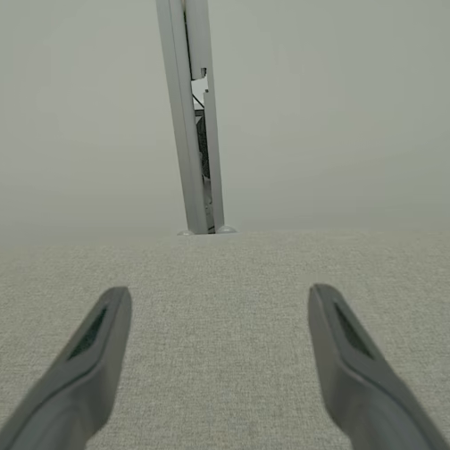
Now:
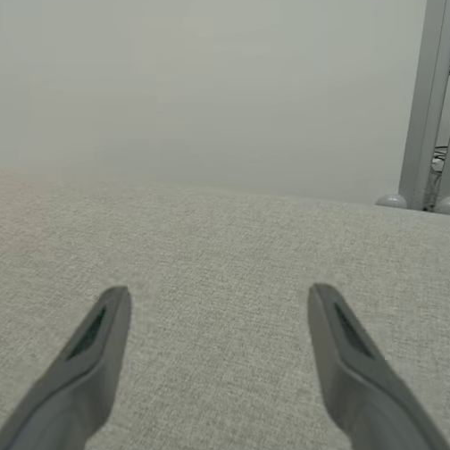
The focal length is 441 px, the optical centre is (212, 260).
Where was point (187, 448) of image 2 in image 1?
[21, 365]
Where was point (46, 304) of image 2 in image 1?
out of view
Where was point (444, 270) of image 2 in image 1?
[170, 262]
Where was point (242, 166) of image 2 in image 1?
[67, 227]
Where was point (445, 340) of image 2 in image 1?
[160, 292]
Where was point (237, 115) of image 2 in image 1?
[55, 188]
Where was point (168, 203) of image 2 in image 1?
[0, 257]
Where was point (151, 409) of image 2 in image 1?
out of view
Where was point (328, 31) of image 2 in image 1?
[109, 122]
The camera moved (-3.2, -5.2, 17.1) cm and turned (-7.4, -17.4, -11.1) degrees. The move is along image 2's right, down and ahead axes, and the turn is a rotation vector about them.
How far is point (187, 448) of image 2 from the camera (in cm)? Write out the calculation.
In image 1: (21, 365)
Lens distortion: small
Without the rotation = (21, 365) rotated by (7.4, 17.4, 11.1) degrees = (157, 278)
Parallax in y = 278 − 448 = -170 px
Pixels from centre = 278 − 260 = 18 px
Depth = (focal length × move down − pixels from centre × move ahead) / parallax = (441 × (-5.2) − 18 × 17.1) / (-170) = (-2293.2 − 307.8) / (-170) = -2601 / (-170) = 15.3 cm
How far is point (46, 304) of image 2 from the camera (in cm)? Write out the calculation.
In image 1: out of view, so can't triangulate
Depth by eye ≈ 22.6 cm
